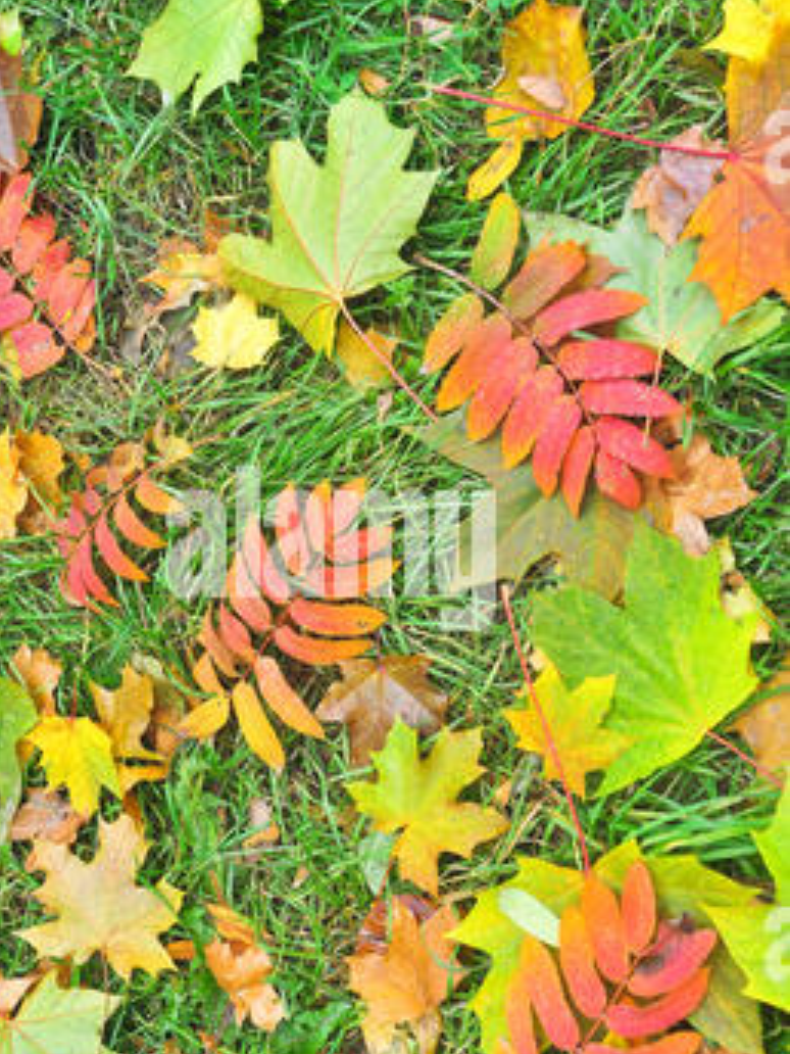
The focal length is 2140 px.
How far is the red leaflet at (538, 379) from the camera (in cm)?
96.0
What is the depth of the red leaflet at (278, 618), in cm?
99.7
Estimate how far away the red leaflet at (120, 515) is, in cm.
102.9
